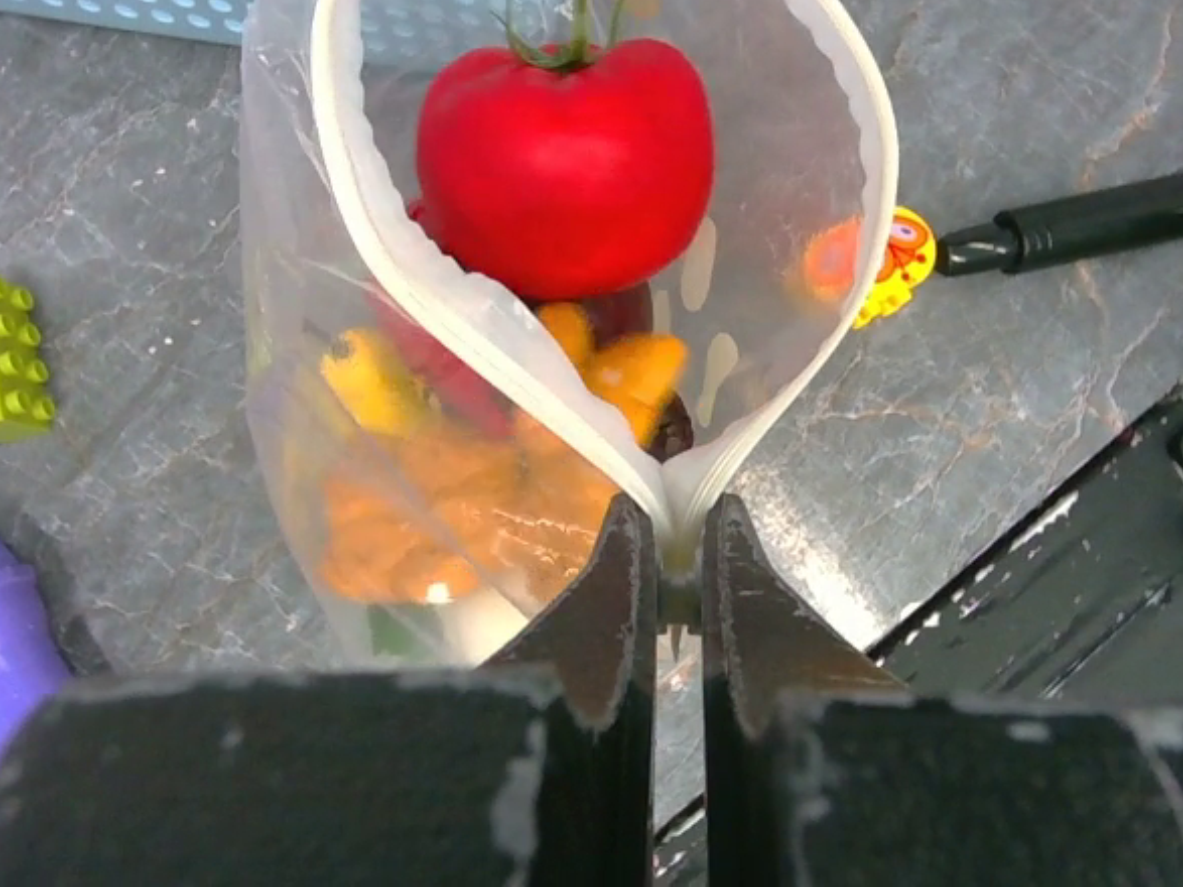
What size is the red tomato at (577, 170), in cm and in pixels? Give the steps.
Physical span ≈ 7.7 cm
Opposite edges: (419, 181), (713, 162)
Apparent span = √((713 - 419)² + (181 - 162)²) = 295 px
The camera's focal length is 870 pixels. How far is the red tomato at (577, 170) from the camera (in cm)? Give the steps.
Distance from the camera = focal length × physical span / apparent span = 870 × 7.7 / 295 = 22.7 cm
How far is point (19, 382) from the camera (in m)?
0.341
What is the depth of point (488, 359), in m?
0.135
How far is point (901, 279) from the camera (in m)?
0.388
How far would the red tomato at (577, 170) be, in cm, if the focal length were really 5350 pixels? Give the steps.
Distance from the camera = focal length × physical span / apparent span = 5350 × 7.7 / 295 = 139.6 cm
